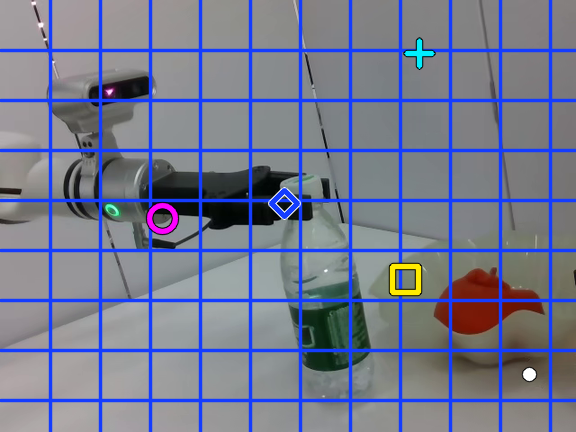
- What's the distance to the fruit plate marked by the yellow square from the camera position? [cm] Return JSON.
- {"value_cm": 54.7}
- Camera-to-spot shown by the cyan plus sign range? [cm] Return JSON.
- {"value_cm": 69.8}
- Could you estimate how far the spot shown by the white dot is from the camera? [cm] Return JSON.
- {"value_cm": 42.3}
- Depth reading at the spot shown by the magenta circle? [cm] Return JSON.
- {"value_cm": 46.4}
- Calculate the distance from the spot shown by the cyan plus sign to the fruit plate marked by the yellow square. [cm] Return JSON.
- {"value_cm": 31.4}
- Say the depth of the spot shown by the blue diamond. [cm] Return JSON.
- {"value_cm": 41.3}
